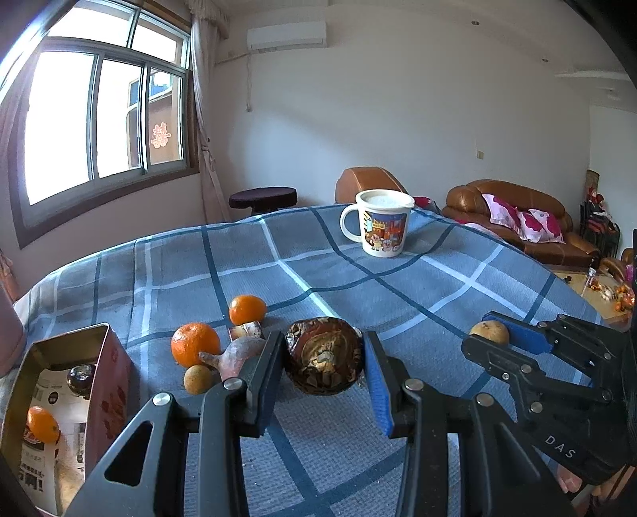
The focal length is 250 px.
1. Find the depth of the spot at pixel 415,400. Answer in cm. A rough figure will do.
~7 centimeters
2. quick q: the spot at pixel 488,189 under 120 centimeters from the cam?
nope
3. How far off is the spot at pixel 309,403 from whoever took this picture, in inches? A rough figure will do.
~7 inches
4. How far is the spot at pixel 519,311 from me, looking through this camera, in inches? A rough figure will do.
~10 inches
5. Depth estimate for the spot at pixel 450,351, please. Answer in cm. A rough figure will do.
~21 centimeters
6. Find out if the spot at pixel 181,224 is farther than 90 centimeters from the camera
yep
